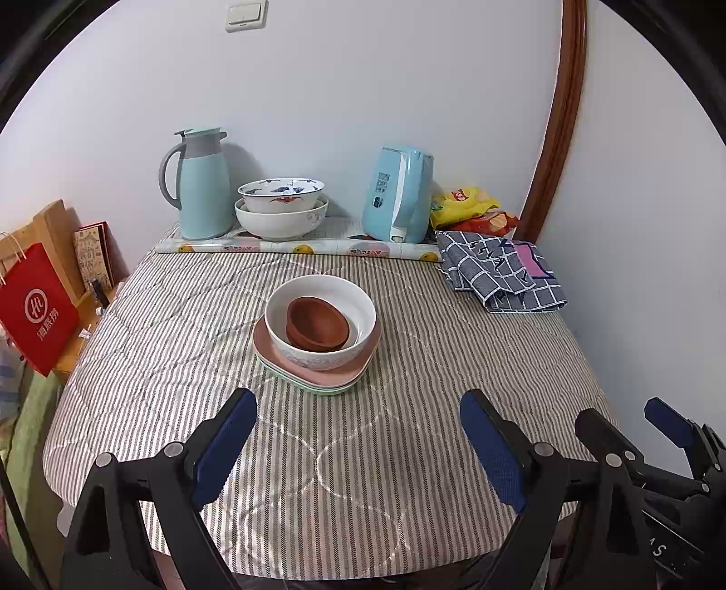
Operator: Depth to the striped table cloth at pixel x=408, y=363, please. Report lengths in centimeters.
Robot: I'd say 36.5 centimeters.
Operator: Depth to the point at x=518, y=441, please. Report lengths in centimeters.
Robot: I'd say 7.4 centimeters.
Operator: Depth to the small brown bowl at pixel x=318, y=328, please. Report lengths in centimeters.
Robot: I'd say 31.6 centimeters.
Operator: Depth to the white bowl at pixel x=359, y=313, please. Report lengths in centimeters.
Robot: I'd say 33.2 centimeters.
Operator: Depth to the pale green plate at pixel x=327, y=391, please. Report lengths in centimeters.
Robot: I'd say 29.3 centimeters.
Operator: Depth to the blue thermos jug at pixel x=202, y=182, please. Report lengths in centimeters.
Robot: I'd say 44.8 centimeters.
